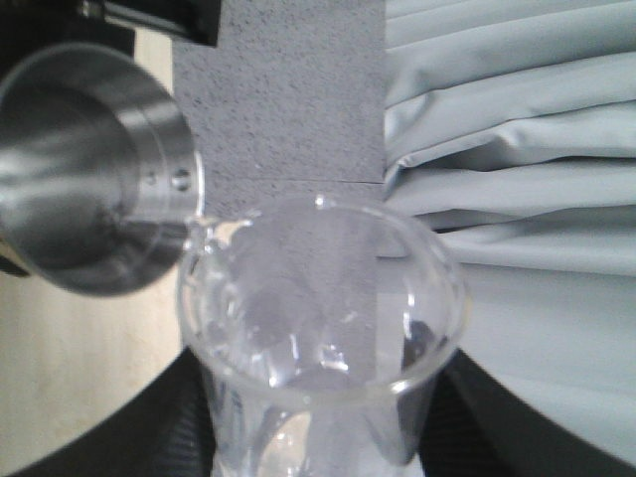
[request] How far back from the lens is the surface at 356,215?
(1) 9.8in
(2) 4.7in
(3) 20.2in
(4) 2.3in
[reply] 2
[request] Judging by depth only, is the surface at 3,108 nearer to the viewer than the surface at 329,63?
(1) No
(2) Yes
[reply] 2
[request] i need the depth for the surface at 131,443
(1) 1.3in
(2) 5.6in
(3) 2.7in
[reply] 3
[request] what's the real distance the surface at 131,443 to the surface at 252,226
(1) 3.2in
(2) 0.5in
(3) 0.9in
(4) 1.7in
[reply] 4
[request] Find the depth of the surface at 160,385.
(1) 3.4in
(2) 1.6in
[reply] 1
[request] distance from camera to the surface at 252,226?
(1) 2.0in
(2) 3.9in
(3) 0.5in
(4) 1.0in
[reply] 2
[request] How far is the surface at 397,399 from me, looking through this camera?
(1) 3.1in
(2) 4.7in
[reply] 1
